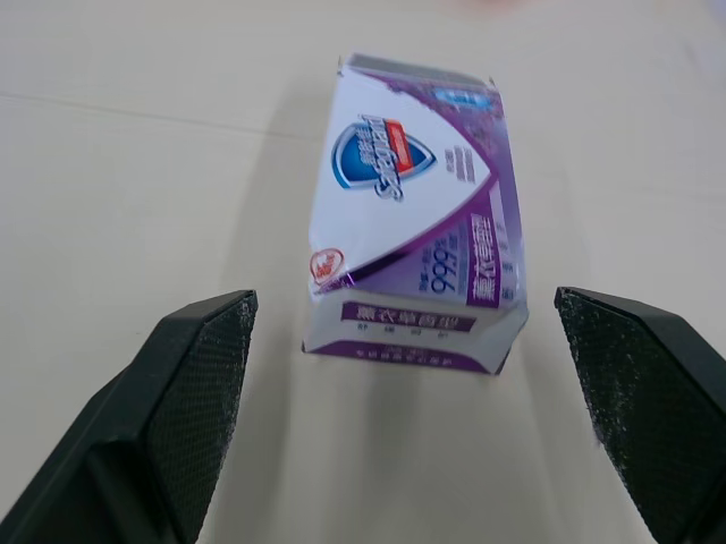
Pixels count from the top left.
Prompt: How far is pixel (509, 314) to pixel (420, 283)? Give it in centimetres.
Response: 2.2 centimetres

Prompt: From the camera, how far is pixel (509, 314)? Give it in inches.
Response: 3.9 inches

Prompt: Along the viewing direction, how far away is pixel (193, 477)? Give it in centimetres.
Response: 6.7 centimetres

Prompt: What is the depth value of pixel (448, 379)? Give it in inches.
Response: 4.7 inches

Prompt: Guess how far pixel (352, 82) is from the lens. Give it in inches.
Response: 5.3 inches

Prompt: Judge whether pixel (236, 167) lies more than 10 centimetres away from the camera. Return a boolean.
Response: true

